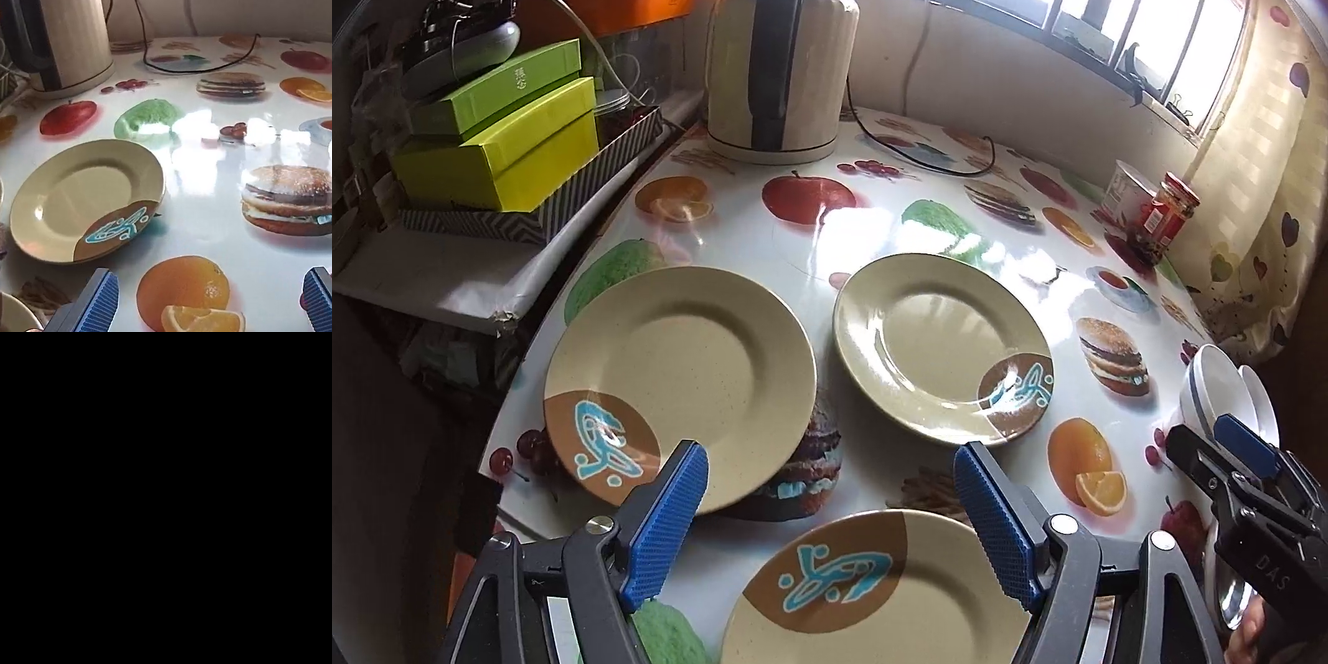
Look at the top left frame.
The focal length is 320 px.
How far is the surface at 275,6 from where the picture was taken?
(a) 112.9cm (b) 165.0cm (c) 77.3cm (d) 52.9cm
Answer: d
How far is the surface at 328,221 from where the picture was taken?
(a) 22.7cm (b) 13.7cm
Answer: a
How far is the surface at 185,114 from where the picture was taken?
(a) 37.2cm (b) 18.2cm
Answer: a
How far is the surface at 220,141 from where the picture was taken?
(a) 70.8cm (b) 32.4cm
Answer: b
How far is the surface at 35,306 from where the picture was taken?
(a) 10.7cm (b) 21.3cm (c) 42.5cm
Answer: b
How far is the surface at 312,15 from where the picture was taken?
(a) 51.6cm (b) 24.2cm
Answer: a
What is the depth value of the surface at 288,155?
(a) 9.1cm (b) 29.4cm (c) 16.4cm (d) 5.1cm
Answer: b
